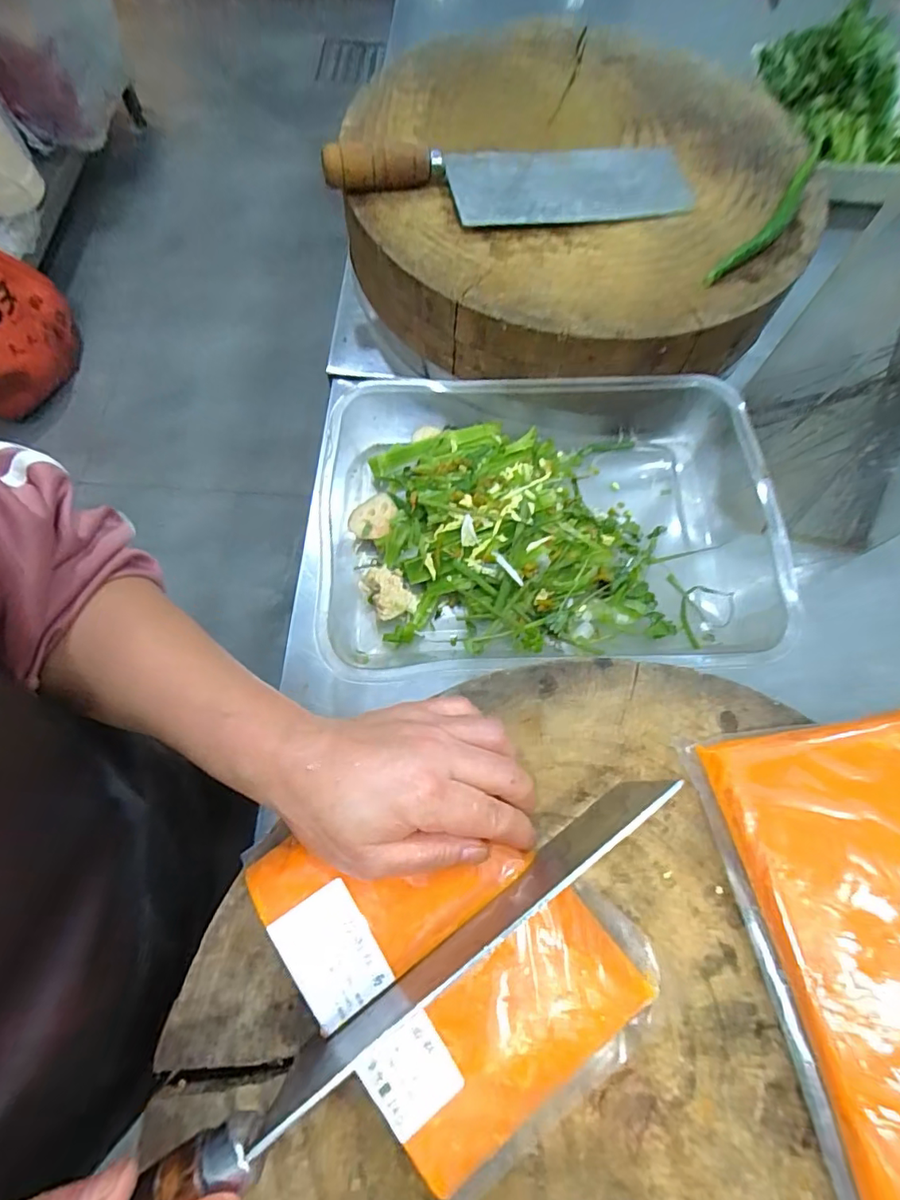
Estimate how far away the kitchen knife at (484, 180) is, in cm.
46.8
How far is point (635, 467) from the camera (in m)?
0.41
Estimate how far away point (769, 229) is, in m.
0.46
